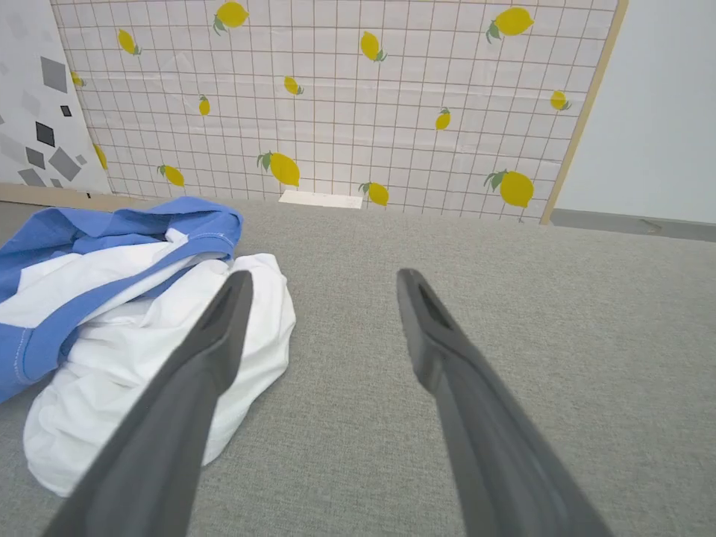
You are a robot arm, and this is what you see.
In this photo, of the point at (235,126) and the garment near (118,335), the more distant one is the point at (235,126).
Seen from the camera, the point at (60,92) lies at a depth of 888 mm.
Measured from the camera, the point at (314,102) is 873 mm away.
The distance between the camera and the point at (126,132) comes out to 952 mm.
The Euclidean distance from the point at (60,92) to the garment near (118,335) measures 1093 mm.
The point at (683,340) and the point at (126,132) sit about 1202 mm from each other.
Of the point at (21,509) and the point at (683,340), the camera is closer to the point at (21,509).
